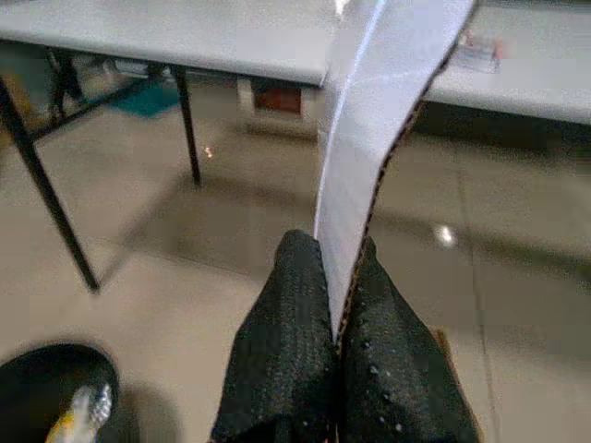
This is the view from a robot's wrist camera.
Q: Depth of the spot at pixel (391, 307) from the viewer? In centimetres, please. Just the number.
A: 6.6
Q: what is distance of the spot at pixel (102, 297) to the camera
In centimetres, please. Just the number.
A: 101.1
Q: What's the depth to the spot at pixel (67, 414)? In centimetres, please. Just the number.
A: 69.9
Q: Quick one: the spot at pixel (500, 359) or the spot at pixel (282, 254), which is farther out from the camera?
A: spot at pixel (500, 359)
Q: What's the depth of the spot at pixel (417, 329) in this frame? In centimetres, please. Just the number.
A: 6.4
